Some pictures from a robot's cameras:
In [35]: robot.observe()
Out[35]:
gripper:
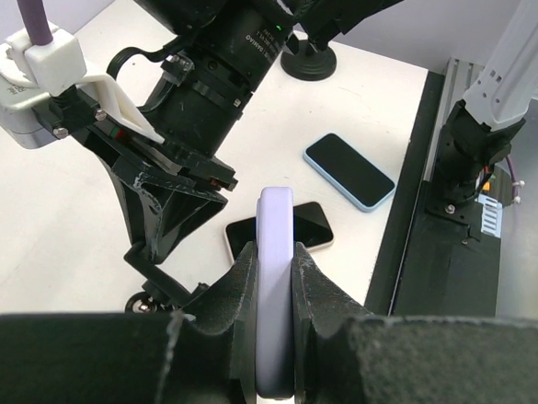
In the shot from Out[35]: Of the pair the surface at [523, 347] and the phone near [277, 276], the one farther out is the phone near [277, 276].
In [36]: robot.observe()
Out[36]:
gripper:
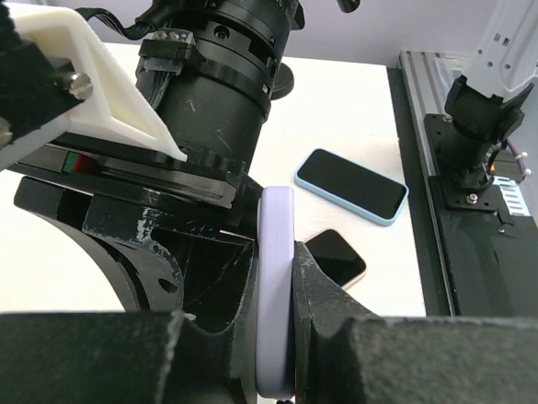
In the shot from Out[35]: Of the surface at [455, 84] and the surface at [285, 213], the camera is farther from the surface at [455, 84].
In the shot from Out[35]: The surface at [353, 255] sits 50.9 cm from the camera.
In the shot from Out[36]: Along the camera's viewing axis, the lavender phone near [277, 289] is 11.3 cm out.
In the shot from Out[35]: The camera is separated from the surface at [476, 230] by 53.0 cm.
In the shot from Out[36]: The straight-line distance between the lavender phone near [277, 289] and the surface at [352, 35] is 72.6 cm.
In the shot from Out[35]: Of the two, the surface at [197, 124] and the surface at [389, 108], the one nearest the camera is the surface at [197, 124].
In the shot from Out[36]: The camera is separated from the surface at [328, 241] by 43.9 cm.
